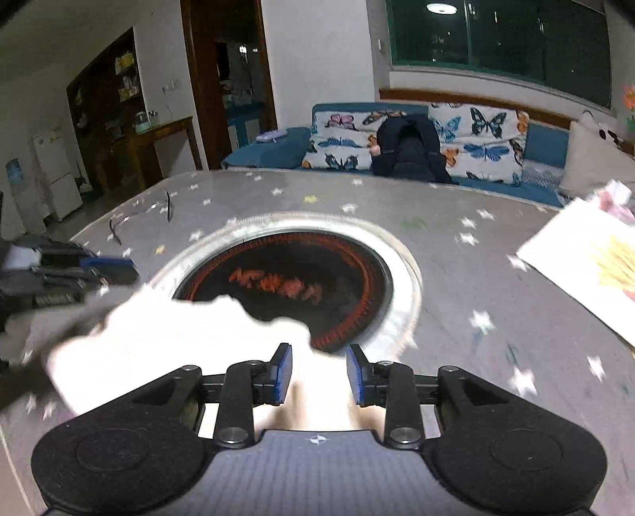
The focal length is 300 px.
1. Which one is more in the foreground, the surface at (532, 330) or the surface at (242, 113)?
The surface at (532, 330).
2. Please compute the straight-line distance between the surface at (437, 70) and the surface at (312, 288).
Approximately 2.4 meters.
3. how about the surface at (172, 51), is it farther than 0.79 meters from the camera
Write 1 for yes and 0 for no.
1
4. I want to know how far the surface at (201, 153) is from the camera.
Approximately 2.5 meters.
